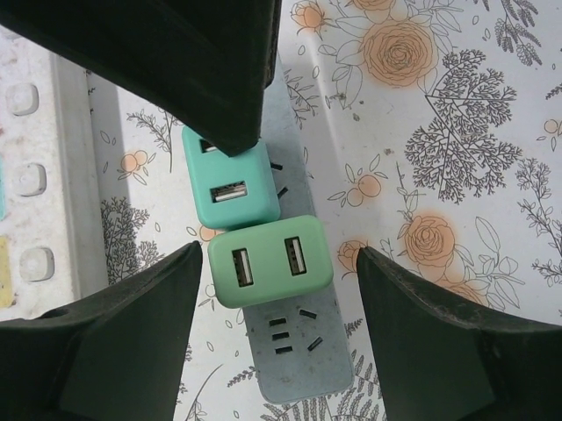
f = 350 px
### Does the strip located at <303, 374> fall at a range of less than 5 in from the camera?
no

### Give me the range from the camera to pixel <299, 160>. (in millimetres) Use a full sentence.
The depth of pixel <299, 160> is 163 mm.

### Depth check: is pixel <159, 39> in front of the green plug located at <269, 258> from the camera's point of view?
yes

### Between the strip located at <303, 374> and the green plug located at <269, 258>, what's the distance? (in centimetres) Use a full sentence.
From the strip located at <303, 374> to the green plug located at <269, 258> it is 7.2 cm.

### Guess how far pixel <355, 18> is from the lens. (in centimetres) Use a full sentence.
The camera is separated from pixel <355, 18> by 19.7 cm.

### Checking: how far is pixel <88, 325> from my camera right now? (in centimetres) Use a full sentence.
From the viewpoint of this photo, pixel <88, 325> is 6.4 cm away.

